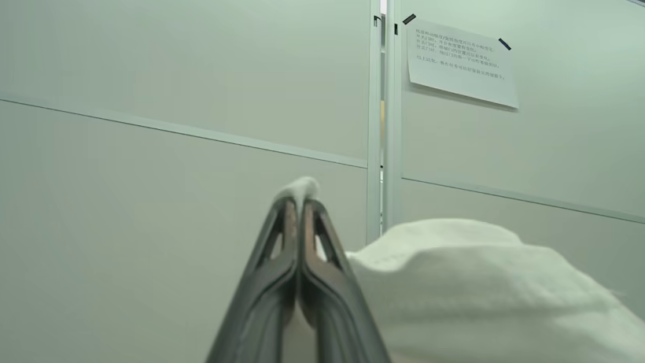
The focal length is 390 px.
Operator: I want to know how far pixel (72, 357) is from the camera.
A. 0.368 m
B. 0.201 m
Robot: A
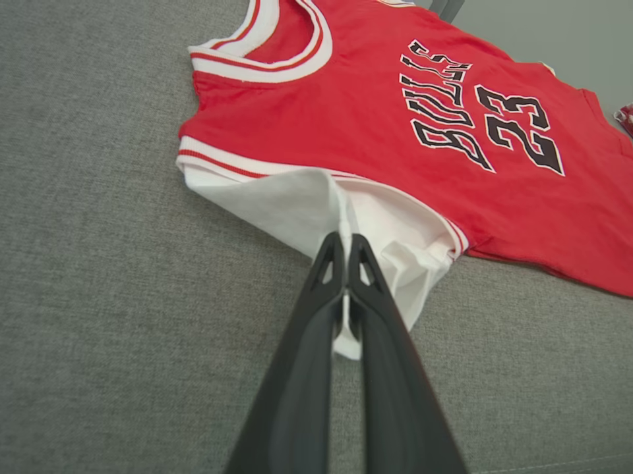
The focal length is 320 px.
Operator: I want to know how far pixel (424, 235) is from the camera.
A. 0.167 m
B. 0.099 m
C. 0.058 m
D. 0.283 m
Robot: A
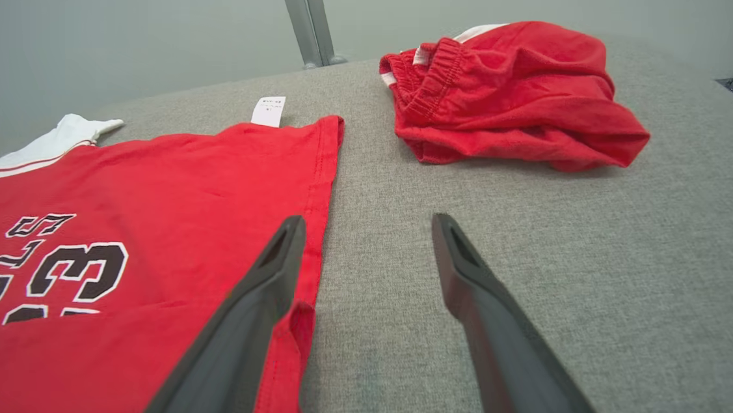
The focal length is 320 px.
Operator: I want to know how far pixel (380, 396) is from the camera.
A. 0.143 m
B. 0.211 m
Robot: A
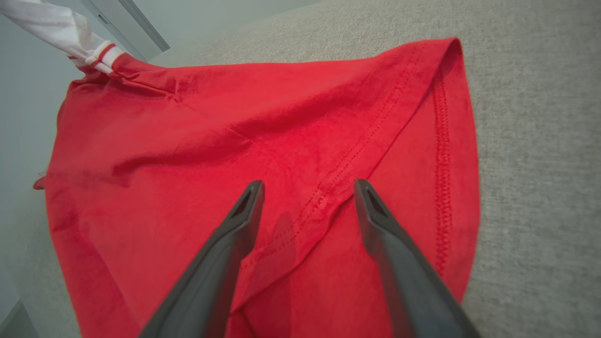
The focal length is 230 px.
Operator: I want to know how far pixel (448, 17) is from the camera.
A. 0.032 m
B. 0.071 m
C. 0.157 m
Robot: C
